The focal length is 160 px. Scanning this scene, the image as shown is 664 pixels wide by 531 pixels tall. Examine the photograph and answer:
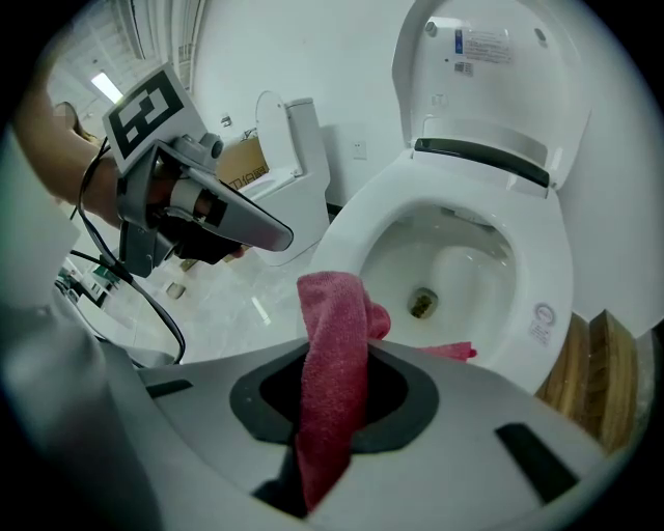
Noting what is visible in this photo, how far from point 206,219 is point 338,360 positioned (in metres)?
0.127

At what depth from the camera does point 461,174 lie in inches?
9.63

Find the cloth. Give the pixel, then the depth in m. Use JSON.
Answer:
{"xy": [332, 374], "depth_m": 0.064}

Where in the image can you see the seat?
[545, 275]

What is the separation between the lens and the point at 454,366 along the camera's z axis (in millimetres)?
52

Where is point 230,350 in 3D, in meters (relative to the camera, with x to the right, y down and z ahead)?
(-0.497, 0.435, 0.621)

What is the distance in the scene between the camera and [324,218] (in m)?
0.927

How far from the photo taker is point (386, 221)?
24.7 cm

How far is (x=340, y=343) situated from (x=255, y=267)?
3.278ft

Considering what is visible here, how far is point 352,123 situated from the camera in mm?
588

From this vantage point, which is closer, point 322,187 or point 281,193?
point 281,193

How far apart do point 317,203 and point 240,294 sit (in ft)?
2.239

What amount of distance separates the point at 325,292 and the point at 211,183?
111 millimetres

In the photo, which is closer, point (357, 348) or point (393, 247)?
point (357, 348)

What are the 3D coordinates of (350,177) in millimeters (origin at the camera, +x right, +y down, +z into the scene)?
(95, -466, 820)

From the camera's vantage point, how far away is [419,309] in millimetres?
433

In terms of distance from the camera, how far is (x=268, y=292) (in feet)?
2.610

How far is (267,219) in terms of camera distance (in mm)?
124
